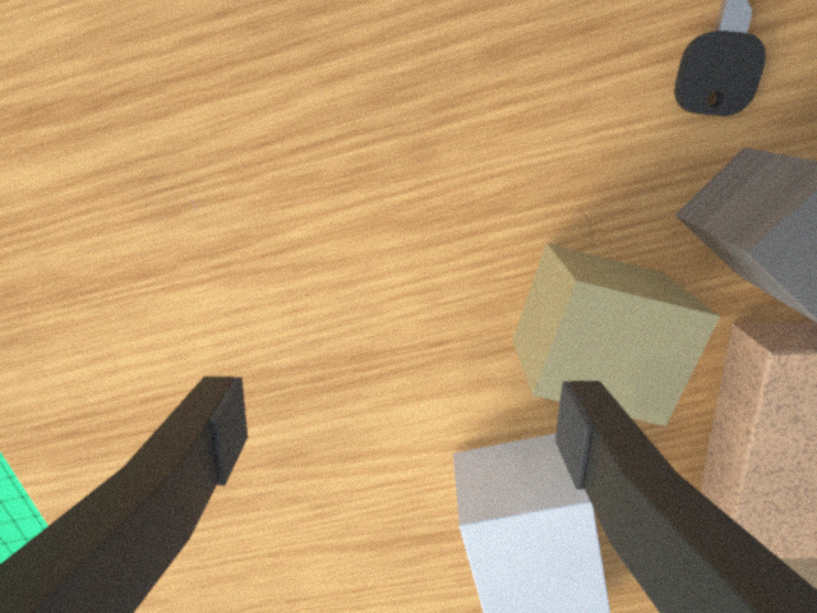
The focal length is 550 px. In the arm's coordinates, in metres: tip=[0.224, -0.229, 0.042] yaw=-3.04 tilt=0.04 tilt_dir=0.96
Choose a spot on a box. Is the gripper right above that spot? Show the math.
Box: at (767, 436)
Where the gripper would land: (408, 297)
Error right in the image ≈ 0.102 m
Error up in the image ≈ -0.032 m
Image right, in the arm's axes = (cos(yaw), sin(yaw)) = (cos(-3.04), sin(-3.04)) = (-0.995, -0.101)
Image up, in the arm's axes = (-sin(yaw), cos(yaw)) = (0.101, -0.995)
Move = error right × image right + error up × image up = 0.102 × (-0.995, -0.101) + (-0.032) × (0.101, -0.995) = (-0.105, 0.022) m
New position = tip + move = (0.224, -0.229) + (-0.105, 0.022) = (0.119, -0.207) m
Distance to move = √((-0.105)² + 0.022²) = 0.107 m
Lined up (within 0.02 m)? 0.107 ≥ 0.02, so no
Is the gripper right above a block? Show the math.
Block: at (610, 331)
Where the gripper would land: (408, 297)
Error right in the image ≈ 0.048 m
Error up in the image ≈ 0.005 m (measured in the arm's xy plane; from this camera angle, the point appears below the landing spot)
Image right, in the arm's axes = (cos(yaw), sin(yaw)) = (cos(-3.04), sin(-3.04)) = (-0.995, -0.101)
Image up, in the arm's axes = (-sin(yaw), cos(yaw)) = (0.101, -0.995)
Move = error right × image right + error up × image up = 0.048 × (-0.995, -0.101) + 0.005 × (0.101, -0.995) = (-0.047, -0.010) m
New position = tip + move = (0.224, -0.229) + (-0.047, -0.010) = (0.177, -0.239) m
Distance to move = √((-0.047)² + (-0.010)²) = 0.048 m
Lined up (within 0.02 m)? 0.048 ≥ 0.02, so no
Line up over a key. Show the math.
Key: at (721, 64)
Where the gripper would land: (408, 297)
Error right in the image ≈ 0.076 m
Error up in the image ≈ 0.065 m
Image right, in the arm's axes = (cos(yaw), sin(yaw)) = (cos(-3.04), sin(-3.04)) = (-0.995, -0.101)
Image up, in the arm's axes = (-sin(yaw), cos(yaw)) = (0.101, -0.995)
Move = error right × image right + error up × image up = 0.076 × (-0.995, -0.101) + 0.065 × (0.101, -0.995) = (-0.069, -0.072) m
New position = tip + move = (0.224, -0.229) + (-0.069, -0.072) = (0.155, -0.301) m
Distance to move = √((-0.069)² + (-0.072)²) = 0.100 m
Lined up to begin with (within 0.02 m)? 0.100 ≥ 0.02, so no
